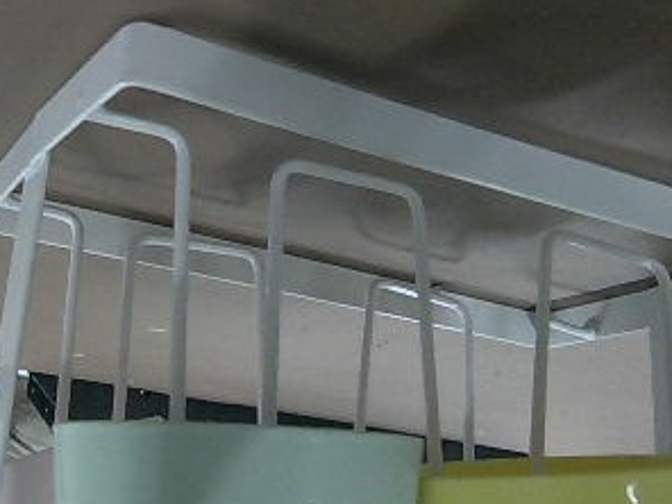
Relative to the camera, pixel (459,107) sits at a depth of 0.23 metres.
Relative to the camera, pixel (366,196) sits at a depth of 0.29 metres.
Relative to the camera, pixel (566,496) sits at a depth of 0.21 metres.
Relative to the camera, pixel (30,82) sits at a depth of 0.23 metres.
